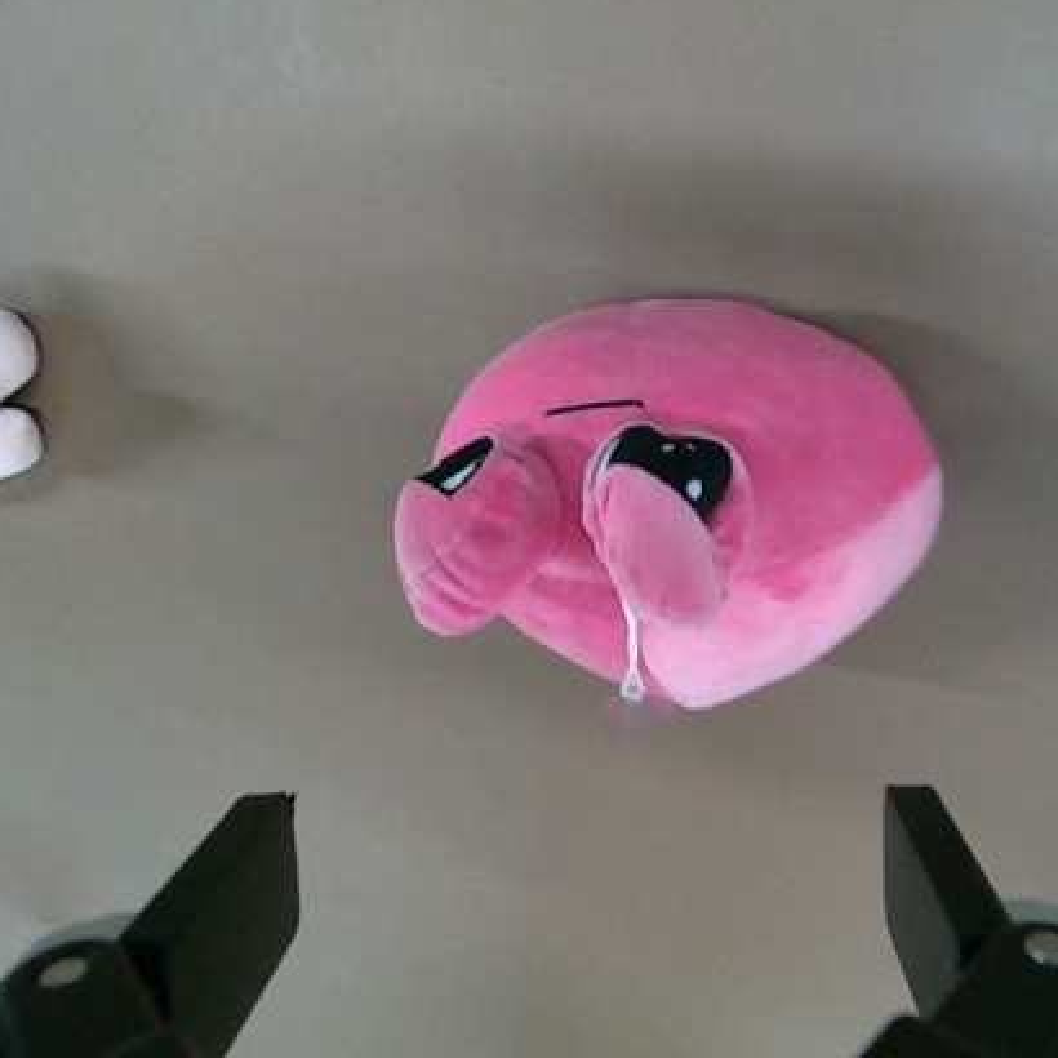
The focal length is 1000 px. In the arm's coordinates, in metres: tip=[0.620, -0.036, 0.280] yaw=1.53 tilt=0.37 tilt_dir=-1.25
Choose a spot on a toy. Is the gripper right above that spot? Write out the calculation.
Toy: at (682, 491)
Where the gripper would land: (781, 533)
Error right in the image ~ -0.018 m
Error up in the image ~ 0.022 m
Image right, in the arm's axes = (cos(yaw), sin(yaw)) = (cos(1.53), sin(1.53)) = (0.041, 0.999)
Image up, in the arm's axes = (-sin(yaw), cos(yaw)) = (-0.999, 0.041)
Move = error right * image right + error up * image up = -0.018 * (0.041, 0.999) + 0.022 * (-0.999, 0.041) = (-0.023, -0.017) m
Target = tip + move = (0.620, -0.036) + (-0.023, -0.017) = (0.597, -0.053) m
Length of the move = sqrt((-0.023)**2 + (-0.017)**2) = 0.029 m
Lined up (within 0.02 m)? 0.029 >= 0.02, so no
